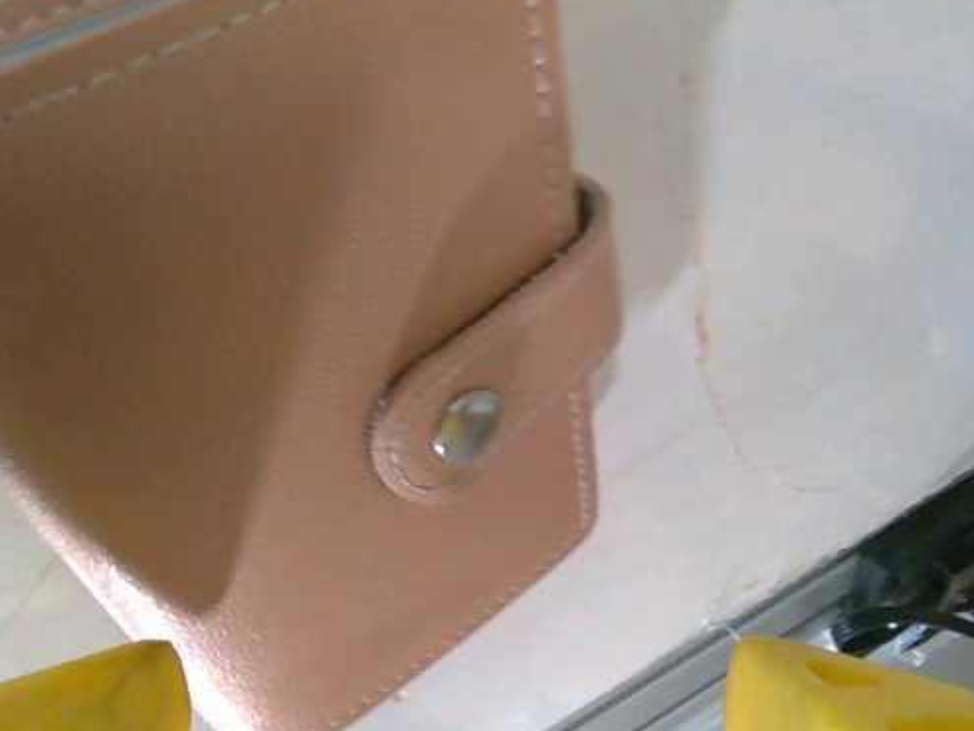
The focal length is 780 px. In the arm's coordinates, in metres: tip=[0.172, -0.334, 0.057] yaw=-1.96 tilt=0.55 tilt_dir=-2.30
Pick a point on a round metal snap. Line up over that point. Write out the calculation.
Round metal snap: at (466, 430)
Where the gripper would land: (383, 572)
Gap right in the image: about 0.012 m
Gap up in the image: about 0.022 m
Image right, in the arm's axes = (cos(yaw), sin(yaw)) = (cos(-1.96), sin(-1.96)) = (-0.379, -0.925)
Image up, in the arm's axes = (-sin(yaw), cos(yaw)) = (0.925, -0.379)
Move = gap right * image right + gap up * image up = 0.012 * (-0.379, -0.925) + 0.022 * (0.925, -0.379) = (0.016, -0.019) m
Goal = tip + move = (0.172, -0.334) + (0.016, -0.019) = (0.188, -0.353) m
Distance to move = sqrt(0.016^2 + (-0.019)^2) = 0.025 m
Already lined up (within 0.02 m)? 0.025 >= 0.02, so no
